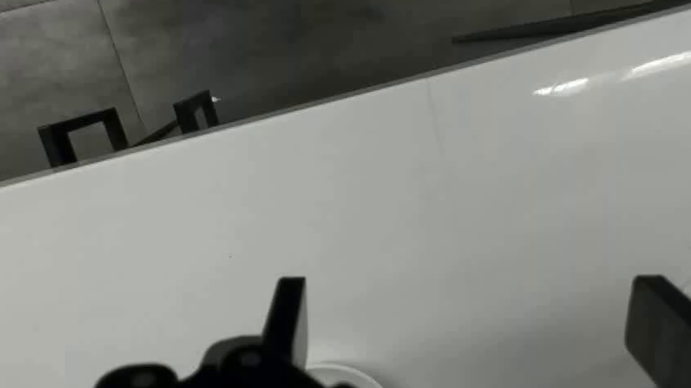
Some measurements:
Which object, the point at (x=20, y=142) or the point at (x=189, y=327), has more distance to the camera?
the point at (x=20, y=142)

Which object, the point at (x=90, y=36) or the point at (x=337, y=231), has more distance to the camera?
the point at (x=90, y=36)

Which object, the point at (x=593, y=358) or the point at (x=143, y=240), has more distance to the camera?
the point at (x=593, y=358)

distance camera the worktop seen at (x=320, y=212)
0.409 m

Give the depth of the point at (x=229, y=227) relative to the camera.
0.403 m

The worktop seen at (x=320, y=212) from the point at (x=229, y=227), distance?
0.062 m

